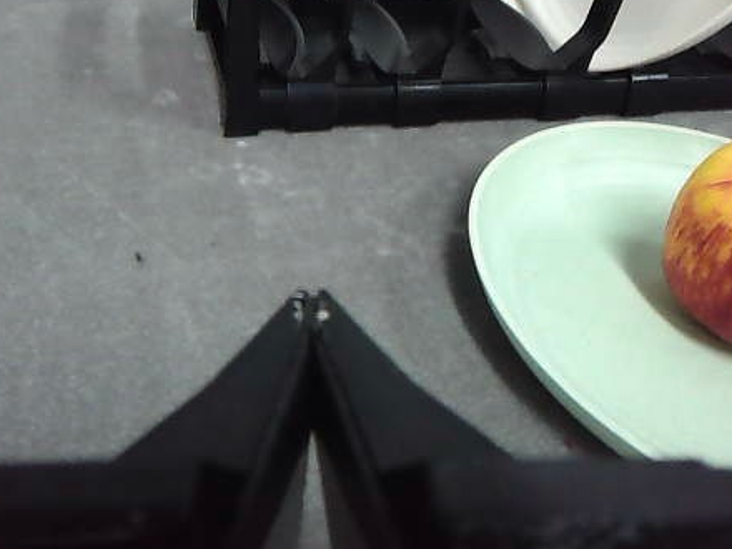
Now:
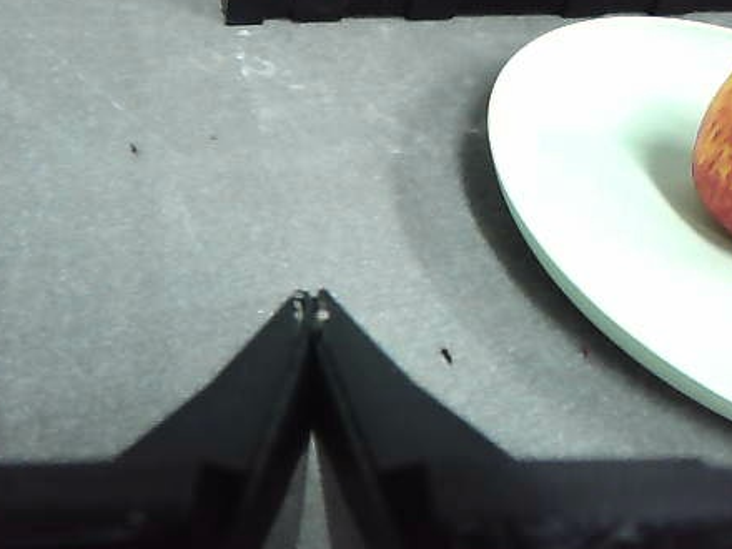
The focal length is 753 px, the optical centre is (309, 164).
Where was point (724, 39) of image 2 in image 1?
[688, 140]
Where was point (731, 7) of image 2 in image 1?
[697, 107]
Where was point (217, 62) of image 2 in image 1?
[216, 172]
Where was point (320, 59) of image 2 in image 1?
[312, 166]
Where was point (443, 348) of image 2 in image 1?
hidden
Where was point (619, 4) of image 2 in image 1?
[592, 108]
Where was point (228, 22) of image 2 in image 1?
[227, 134]
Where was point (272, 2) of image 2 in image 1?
[267, 115]
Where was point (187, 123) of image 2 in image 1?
[188, 232]
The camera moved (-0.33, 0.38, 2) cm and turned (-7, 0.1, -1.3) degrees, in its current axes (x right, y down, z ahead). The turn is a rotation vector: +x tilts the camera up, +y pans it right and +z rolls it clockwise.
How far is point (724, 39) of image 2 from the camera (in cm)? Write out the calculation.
In image 1: (688, 140)
Lens distortion: small
With the camera's turn undone = (688, 140) rotated by (7, -0.1, 1.3) degrees = (692, 56)
Shift in x = 692 − 724 = -32 px
Pixels from centre = 692 − 309 = 383 px
Depth = (focal length × move right − pixels from centre × move ahead) / shift = (753 × (-0.33) − 383 × 2) / (-32) = (-248.49 − 766) / (-32) = -1014.49 / (-32) = 31.7 cm
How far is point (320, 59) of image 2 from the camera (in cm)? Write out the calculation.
In image 1: (312, 166)
Lens distortion: small
With the camera's turn undone = (312, 166) rotated by (7, -0.1, 1.3) degrees = (312, 74)
Shift in y = 74 − 59 = 15 px
Pixels from centre = 74 − 164 = -90 px
Depth = (focal length × move down − pixels from centre × move ahead) / shift = (753 × 0.38 − (-90) × 2) / 15 = (286.14 − (-180)) / 15 = 466.14 / 15 = 31.1 cm
